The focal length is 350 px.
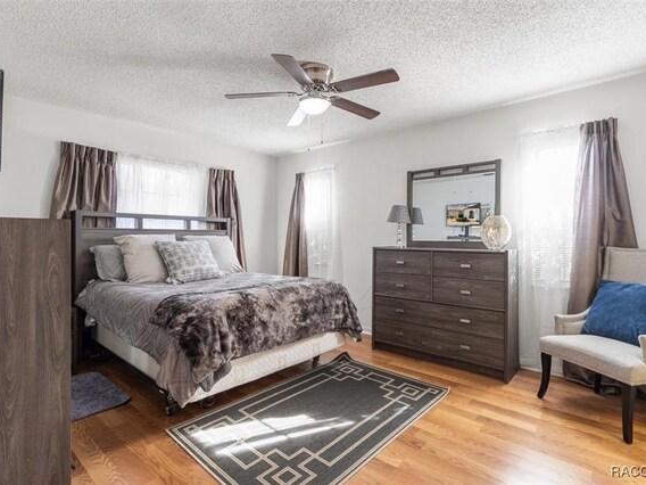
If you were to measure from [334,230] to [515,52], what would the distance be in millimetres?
2907

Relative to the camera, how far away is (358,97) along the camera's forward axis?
10.4 feet

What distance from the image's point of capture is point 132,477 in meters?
1.75

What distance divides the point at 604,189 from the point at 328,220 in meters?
3.05

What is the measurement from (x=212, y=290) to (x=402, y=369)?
1.84 meters

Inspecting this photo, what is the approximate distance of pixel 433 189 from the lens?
3.80 metres

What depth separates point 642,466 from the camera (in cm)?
178

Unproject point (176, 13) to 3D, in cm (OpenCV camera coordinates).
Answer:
(-85, -134, 204)

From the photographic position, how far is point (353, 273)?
4609 mm

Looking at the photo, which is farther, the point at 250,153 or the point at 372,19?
the point at 250,153

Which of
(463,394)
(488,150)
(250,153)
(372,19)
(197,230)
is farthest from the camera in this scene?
(250,153)

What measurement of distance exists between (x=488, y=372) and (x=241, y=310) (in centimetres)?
221

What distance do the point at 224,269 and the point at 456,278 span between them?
2509 mm

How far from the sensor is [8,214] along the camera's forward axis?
10.8 ft

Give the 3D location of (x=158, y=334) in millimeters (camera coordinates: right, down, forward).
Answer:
(-1083, 605, 2306)

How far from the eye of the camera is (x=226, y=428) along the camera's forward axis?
7.18ft

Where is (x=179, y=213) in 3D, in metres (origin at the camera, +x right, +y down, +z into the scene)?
(-1.83, -0.37, 4.44)

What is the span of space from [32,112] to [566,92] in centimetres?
495

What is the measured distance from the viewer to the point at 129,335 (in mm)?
2562

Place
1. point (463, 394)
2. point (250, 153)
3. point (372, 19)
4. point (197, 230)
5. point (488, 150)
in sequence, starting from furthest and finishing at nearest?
point (250, 153) > point (197, 230) > point (488, 150) > point (463, 394) > point (372, 19)

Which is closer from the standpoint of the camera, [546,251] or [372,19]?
[372,19]

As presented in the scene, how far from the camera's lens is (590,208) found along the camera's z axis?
277 centimetres

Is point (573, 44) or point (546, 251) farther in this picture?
point (546, 251)
